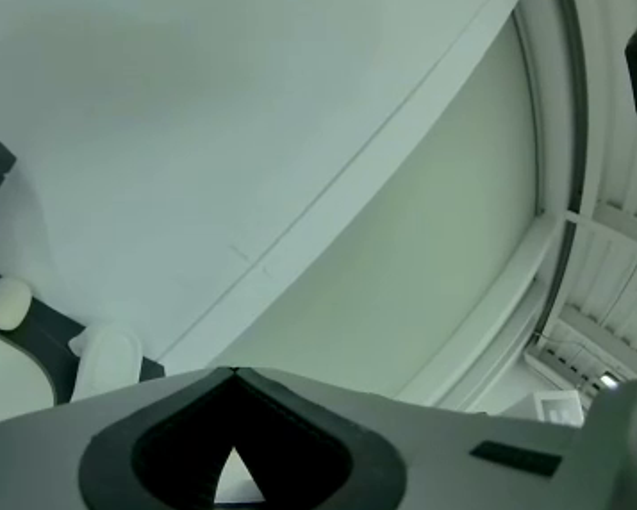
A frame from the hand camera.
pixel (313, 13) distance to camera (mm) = 320
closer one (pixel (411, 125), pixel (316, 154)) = pixel (316, 154)
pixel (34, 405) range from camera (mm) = 165
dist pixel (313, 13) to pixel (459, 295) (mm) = 1526
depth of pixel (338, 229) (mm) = 510
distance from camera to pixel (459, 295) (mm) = 1511
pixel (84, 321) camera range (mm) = 309
